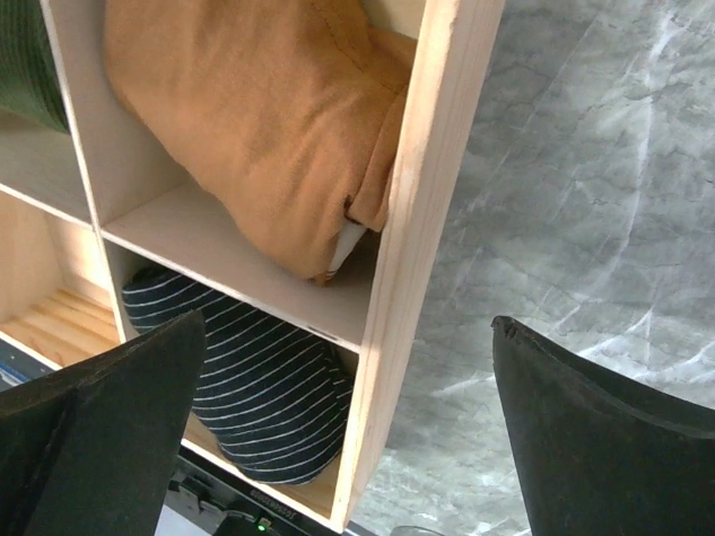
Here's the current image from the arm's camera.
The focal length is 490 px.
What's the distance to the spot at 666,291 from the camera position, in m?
about 0.147 m
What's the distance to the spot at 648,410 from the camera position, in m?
about 0.076 m
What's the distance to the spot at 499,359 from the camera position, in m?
about 0.140 m
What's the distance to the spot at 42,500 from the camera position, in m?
about 0.077 m
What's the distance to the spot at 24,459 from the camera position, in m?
about 0.073 m
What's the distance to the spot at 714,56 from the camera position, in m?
about 0.115 m
